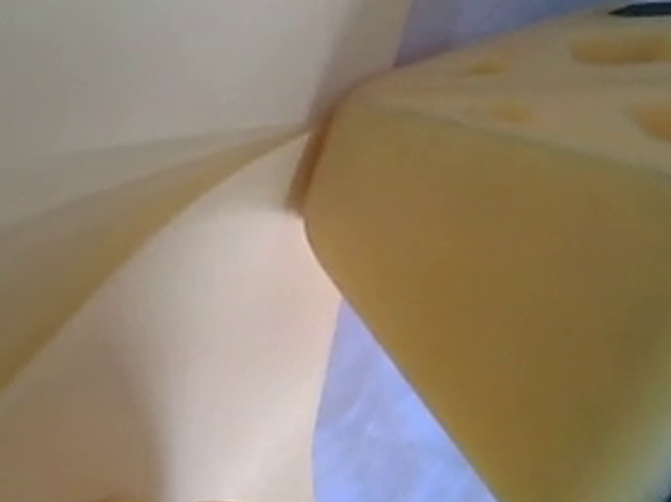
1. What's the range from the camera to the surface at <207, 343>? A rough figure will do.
9cm.
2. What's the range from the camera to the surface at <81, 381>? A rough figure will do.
8cm.
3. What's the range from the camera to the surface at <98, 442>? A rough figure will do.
8cm.
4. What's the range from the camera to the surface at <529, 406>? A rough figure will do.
7cm.
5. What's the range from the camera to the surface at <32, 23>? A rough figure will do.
6cm.
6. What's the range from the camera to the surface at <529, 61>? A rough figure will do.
9cm.
